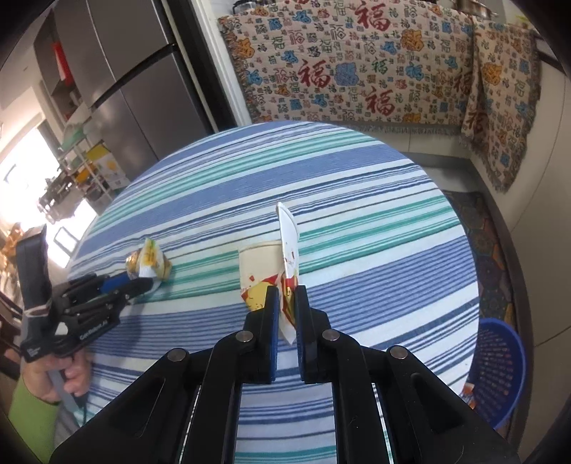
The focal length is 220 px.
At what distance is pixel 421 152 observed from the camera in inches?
32.23

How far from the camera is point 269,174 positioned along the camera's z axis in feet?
1.010

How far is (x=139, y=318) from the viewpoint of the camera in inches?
7.71

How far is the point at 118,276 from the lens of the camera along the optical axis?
0.661 feet

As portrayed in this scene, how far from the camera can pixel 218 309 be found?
0.189m

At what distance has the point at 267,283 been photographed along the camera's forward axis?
0.141 m

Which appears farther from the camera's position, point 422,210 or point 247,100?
point 247,100

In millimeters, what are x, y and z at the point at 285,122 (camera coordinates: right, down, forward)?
(5, -240, 425)

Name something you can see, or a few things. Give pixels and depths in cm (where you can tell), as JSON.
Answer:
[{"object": "grey refrigerator", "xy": [136, 82], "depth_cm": 69.0}, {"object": "patterned fabric", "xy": [360, 67], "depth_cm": 58.4}, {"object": "blue basket", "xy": [499, 371]}]

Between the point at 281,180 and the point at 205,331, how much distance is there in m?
0.210

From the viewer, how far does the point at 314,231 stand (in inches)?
8.84

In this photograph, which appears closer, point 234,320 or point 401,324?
point 401,324

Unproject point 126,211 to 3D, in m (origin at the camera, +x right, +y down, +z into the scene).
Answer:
(-0.308, -0.047, 0.351)

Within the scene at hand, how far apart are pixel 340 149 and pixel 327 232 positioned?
0.168 metres

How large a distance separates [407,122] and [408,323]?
0.872m

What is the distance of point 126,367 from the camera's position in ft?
0.519

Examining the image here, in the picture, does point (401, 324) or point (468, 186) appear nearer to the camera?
point (401, 324)

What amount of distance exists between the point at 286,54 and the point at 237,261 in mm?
791
